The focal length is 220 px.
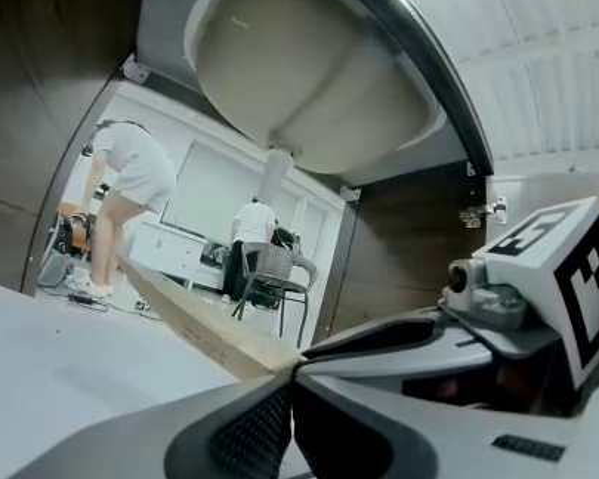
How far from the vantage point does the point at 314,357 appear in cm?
12.6

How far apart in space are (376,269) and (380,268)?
0.01m

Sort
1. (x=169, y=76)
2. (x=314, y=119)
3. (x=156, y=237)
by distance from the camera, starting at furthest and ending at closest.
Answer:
(x=156, y=237) → (x=169, y=76) → (x=314, y=119)

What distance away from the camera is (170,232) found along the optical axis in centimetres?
293.0

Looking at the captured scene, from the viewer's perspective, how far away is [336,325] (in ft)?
2.02

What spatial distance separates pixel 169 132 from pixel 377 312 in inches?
169.54

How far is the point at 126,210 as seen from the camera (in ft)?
3.84

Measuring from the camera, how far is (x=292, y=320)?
175.4cm

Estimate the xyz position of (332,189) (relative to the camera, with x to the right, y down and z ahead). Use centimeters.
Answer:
(10.7, -16.5, 73.7)

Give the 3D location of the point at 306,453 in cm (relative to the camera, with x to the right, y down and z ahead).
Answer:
(0.5, 10.0, 7.7)

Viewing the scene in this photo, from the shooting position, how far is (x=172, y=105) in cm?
327.5

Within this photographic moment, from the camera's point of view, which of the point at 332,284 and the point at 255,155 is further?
the point at 255,155

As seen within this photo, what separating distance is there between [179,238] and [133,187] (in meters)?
2.02

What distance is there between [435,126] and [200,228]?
3.95 m

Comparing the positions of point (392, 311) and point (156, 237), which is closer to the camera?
point (392, 311)

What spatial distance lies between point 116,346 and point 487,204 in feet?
3.71

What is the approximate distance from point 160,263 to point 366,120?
3.29 m

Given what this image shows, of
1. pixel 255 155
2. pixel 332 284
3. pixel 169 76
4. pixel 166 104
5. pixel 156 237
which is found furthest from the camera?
pixel 255 155

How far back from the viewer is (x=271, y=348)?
120 millimetres

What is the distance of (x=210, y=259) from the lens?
393.0 cm

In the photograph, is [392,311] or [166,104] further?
[166,104]

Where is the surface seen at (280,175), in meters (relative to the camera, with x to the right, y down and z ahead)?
(-0.032, -0.111, 0.380)

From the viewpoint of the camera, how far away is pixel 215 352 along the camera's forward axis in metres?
0.11
